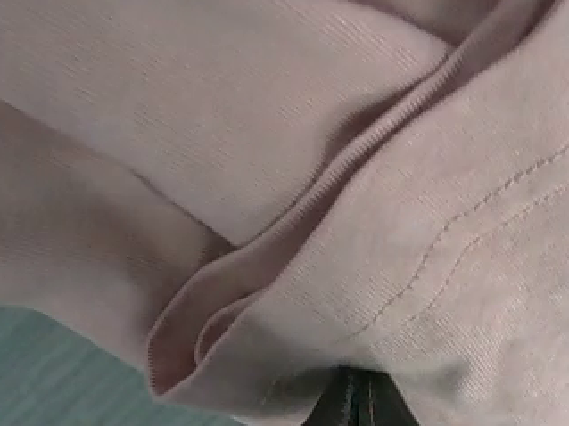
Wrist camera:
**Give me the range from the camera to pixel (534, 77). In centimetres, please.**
Looks like 11.0 cm.

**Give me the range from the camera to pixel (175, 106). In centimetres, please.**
Looks like 11.3 cm.

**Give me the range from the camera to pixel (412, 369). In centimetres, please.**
Looks like 12.9 cm.

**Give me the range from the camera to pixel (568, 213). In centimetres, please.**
Looks like 12.0 cm.

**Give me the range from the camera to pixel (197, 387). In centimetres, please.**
Looks like 12.8 cm.

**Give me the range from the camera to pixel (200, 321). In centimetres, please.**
Looks like 12.8 cm.

